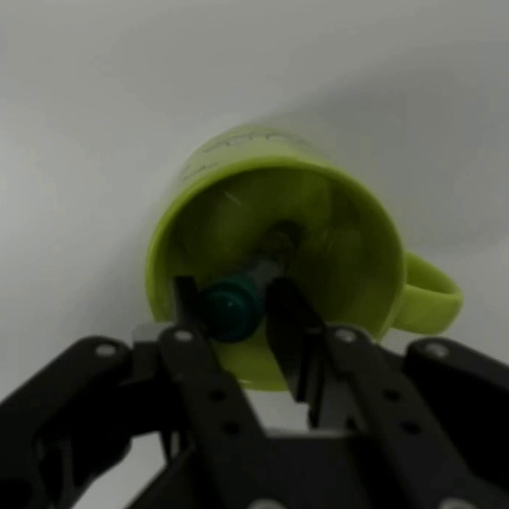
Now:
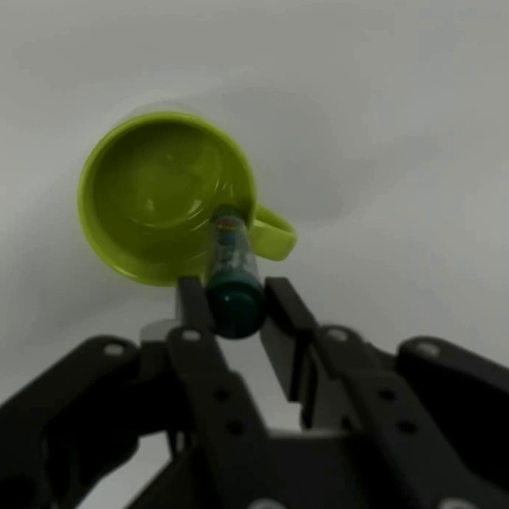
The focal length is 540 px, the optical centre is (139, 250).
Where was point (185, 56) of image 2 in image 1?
[273, 69]
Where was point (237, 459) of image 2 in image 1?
on the gripper
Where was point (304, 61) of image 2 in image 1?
[440, 39]
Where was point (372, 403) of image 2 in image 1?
on the gripper
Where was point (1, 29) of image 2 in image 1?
[40, 88]
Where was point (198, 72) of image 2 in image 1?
[294, 85]
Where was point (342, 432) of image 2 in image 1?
on the gripper
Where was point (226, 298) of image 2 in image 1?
moved
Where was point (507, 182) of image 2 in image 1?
out of view
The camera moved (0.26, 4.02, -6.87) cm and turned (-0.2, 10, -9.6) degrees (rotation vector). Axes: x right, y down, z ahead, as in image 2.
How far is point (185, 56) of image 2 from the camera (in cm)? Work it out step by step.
Same point in image 1: (273, 69)
Lens distortion: small
With the camera's turn undone = (273, 69) rotated by (0.2, -10, 9.6) degrees = (204, 89)
Parallax in y = 89 - 56 = 33 px
Pixels from centre = 89 - 250 = -161 px
Depth = (focal length × move down - pixels from centre × move ahead) / parallax = (540 × 4.02 - (-161) × (-6.87)) / 33 = (2170.8 - 1106.07) / 33 = 1064.73 / 33 = 32.3 cm
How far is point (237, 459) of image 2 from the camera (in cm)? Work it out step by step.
Same point in image 1: it moves with the camera, so can't triangulate
Estimated depth ≈ 8.0 cm
